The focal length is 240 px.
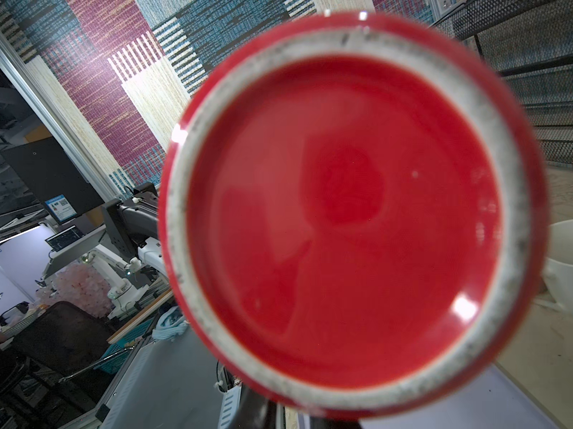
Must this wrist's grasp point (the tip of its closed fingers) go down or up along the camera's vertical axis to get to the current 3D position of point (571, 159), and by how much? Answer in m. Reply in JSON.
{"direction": "up", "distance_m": 0.158}

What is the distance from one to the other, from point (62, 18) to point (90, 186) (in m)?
0.412

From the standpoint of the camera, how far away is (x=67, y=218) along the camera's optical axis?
780 mm

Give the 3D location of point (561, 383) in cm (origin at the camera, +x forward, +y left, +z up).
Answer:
(25.5, -30.0, -17.3)

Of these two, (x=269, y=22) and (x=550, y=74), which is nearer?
(x=550, y=74)

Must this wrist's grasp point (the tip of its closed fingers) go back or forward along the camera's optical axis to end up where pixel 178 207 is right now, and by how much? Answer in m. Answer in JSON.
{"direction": "back", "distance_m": 0.040}

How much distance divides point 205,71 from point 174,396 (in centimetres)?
75.1

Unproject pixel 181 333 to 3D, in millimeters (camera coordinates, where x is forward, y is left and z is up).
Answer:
(772, 328, -350)

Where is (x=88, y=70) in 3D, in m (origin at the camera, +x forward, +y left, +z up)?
(0.631, 0.506, 0.347)

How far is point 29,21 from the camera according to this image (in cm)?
59.7

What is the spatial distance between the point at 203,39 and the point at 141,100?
22.4cm

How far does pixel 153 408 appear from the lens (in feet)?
1.853

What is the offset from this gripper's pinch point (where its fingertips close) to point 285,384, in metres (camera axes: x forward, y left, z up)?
(-0.040, 0.002, 0.013)

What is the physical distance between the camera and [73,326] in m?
1.639

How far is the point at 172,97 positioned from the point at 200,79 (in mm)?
89

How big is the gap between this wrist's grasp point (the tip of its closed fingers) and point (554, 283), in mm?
375

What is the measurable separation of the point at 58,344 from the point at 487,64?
7.794ft

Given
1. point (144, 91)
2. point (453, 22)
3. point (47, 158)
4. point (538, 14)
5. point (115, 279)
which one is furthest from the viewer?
point (115, 279)

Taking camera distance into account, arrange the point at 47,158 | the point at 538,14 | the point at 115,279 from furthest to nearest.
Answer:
the point at 115,279, the point at 47,158, the point at 538,14

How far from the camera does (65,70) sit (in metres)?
0.629

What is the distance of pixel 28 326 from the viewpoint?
1.488 metres

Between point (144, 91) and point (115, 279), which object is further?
point (115, 279)

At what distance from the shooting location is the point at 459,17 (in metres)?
0.542

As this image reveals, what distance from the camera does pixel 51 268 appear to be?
0.791 m

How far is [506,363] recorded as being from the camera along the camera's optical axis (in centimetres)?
29.5

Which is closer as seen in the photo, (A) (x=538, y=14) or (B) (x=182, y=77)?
(A) (x=538, y=14)

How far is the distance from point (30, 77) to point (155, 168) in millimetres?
345
